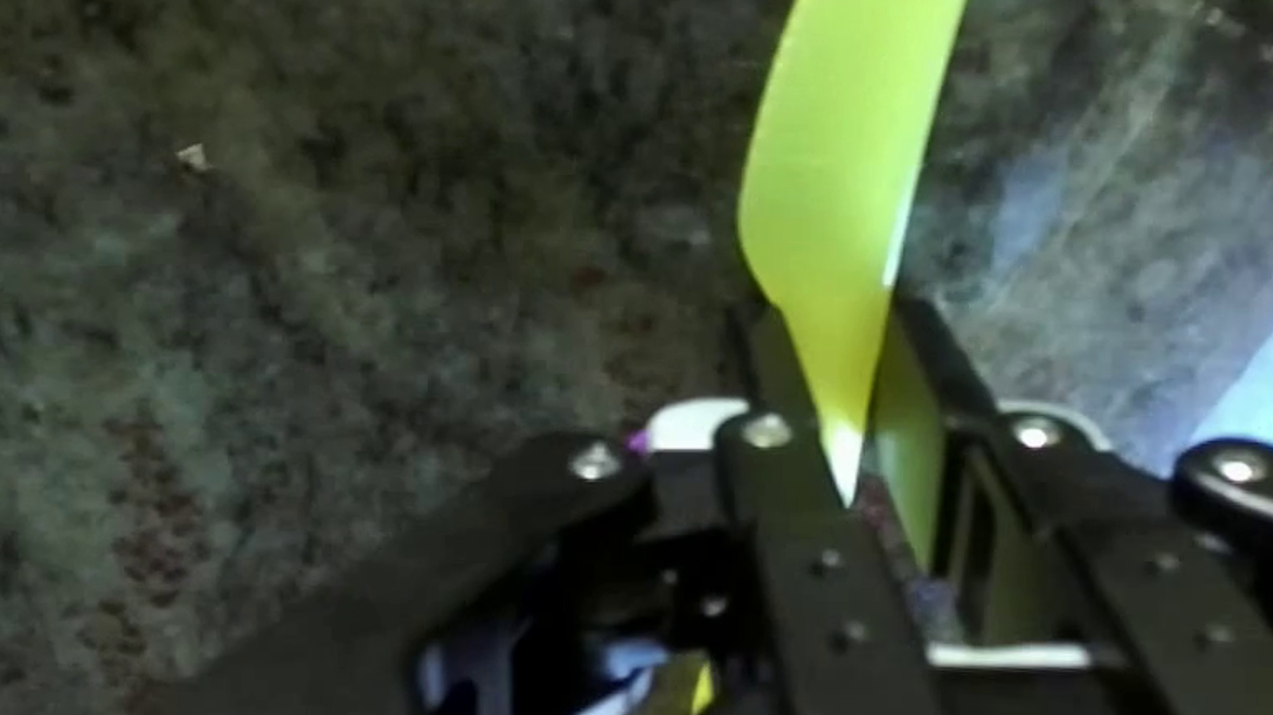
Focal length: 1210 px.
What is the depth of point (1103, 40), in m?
0.155
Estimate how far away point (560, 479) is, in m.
0.117
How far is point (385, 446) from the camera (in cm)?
17.7
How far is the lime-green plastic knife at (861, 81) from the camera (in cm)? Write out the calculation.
True size ≈ 2.2 cm
Endpoints: (773, 58), (937, 101)
Size in pixels = sqrt((937 - 773)^2 + (101 - 58)^2) = 170 px
Depth = focal length * true size / size in pixels = 1210 * 2.2 / 170 = 15.7 cm
